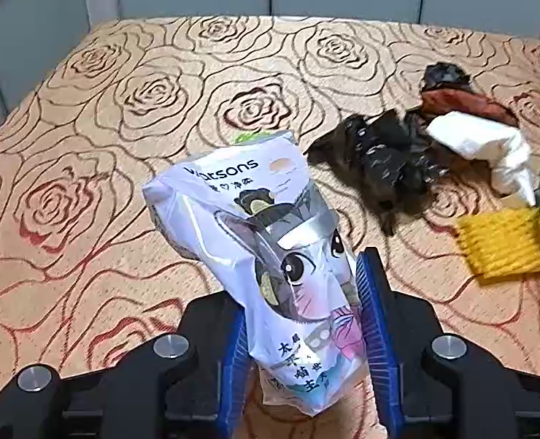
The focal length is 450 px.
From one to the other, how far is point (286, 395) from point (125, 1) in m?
1.047

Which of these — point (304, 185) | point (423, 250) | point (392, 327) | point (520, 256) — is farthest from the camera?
point (423, 250)

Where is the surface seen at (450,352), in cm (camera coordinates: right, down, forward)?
(3.2, 2.5, 7.5)

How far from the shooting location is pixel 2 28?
0.586 m

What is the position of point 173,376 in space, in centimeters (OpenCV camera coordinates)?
(-1.7, 2.8, 7.6)

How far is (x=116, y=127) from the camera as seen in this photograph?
0.347 meters

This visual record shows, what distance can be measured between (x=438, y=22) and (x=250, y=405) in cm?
104.4

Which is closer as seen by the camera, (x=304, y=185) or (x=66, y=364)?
(x=304, y=185)

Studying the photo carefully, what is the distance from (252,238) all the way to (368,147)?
17.9 centimetres

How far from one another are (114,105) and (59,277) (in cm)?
18.5

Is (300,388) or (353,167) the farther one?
(353,167)

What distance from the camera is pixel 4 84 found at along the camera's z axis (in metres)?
0.616

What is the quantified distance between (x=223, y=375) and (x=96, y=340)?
16.5cm

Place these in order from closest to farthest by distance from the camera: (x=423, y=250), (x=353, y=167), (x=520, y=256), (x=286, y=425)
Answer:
(x=286, y=425) → (x=520, y=256) → (x=423, y=250) → (x=353, y=167)

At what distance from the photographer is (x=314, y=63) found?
1.363 ft

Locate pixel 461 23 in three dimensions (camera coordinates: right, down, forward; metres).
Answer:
(0.474, -0.477, 0.965)

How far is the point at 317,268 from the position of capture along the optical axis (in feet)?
0.337

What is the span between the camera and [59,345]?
212 mm

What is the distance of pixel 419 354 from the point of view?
7.9cm

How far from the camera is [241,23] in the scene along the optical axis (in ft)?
1.604

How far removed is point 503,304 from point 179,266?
181 millimetres

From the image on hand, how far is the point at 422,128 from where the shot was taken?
0.292 metres

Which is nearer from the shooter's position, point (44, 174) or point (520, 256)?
point (520, 256)
